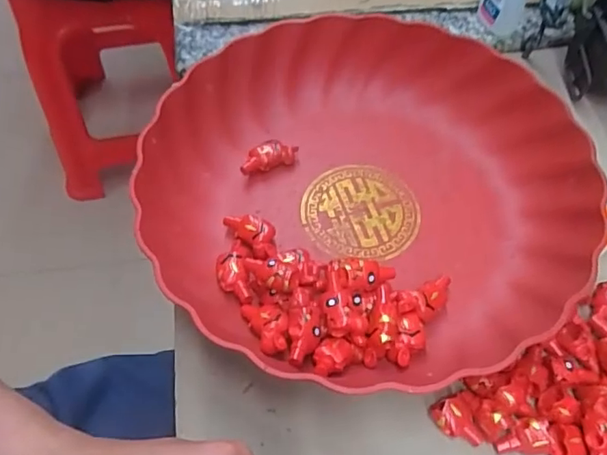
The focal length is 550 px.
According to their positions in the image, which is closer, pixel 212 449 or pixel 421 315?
pixel 212 449

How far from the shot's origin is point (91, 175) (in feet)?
3.944

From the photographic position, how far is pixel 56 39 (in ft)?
3.075

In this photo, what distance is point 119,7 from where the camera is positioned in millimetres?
892

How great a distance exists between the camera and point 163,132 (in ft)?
1.049

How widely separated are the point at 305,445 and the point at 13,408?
0.428 ft

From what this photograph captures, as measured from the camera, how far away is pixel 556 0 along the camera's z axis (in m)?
0.379

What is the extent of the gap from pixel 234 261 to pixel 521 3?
292 mm

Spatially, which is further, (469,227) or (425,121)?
(425,121)

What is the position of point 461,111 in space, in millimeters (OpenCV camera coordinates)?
(106, -78, 369)

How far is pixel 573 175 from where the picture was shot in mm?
313

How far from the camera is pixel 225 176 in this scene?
13.75 inches

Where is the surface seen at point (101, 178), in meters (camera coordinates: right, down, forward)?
(-0.439, -0.106, 1.203)

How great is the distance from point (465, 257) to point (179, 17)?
28.2 centimetres

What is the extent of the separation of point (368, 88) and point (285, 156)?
0.274 feet

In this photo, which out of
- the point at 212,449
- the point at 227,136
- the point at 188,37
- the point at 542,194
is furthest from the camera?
the point at 188,37

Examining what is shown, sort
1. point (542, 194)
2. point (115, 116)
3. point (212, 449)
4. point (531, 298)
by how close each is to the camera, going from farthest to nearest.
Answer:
point (115, 116) > point (542, 194) > point (531, 298) > point (212, 449)

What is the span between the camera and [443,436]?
0.875 ft

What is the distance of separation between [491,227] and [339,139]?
11.9cm

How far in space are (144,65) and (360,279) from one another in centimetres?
122.1

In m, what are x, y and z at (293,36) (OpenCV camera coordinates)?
(-0.006, -0.124, 0.356)

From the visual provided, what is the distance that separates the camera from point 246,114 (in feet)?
1.199

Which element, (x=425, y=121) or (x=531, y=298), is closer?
(x=531, y=298)
